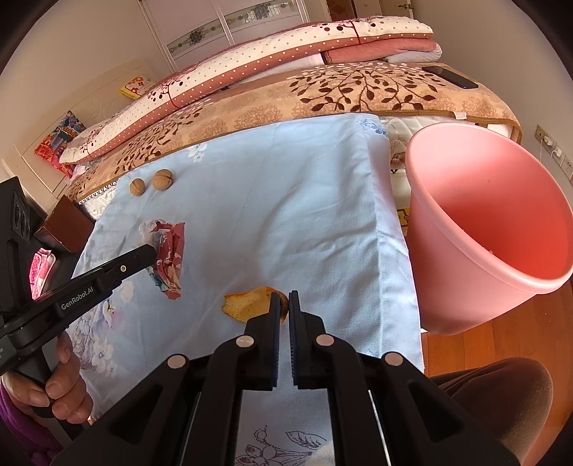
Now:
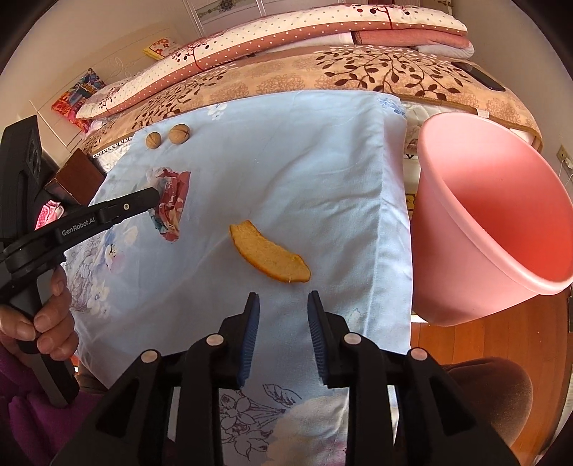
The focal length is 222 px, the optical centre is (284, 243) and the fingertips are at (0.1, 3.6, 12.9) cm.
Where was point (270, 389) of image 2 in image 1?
[294, 436]
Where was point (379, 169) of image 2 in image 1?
[371, 200]
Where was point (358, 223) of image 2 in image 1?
[358, 261]
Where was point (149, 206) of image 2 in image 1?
[146, 264]
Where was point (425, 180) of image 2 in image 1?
[416, 200]
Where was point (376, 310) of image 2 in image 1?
[388, 347]
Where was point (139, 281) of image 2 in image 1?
[142, 339]
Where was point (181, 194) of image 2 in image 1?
[177, 249]
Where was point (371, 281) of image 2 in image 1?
[379, 320]
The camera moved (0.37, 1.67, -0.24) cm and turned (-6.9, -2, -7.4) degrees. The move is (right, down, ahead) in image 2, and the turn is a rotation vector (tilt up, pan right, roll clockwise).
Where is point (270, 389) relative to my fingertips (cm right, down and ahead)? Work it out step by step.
Same point in image 1: (294, 436)
Lens distortion: too large to triangulate
Depth by eye ≈ 11.3 cm
Right of the camera ≈ -0.8 cm
Down from the camera ≈ 8.9 cm
From the fingertips = (right, down, depth) − fingertips = (-0.8, 8.9, 11.3) − (0.1, 3.6, 12.9) = (-0.9, 5.3, -1.6) cm
Between the fingers? no
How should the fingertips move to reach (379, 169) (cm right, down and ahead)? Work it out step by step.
Same point in image 1: (371, 200)
Lens distortion: too large to triangulate
Depth by eye ≈ 17.3 cm
Right of the camera ≈ 8.3 cm
Down from the camera ≈ -6.5 cm
From the fingertips = (right, down, depth) − fingertips = (8.3, -6.5, 17.3) − (0.1, 3.6, 12.9) = (8.2, -10.1, 4.4) cm
Between the fingers? no
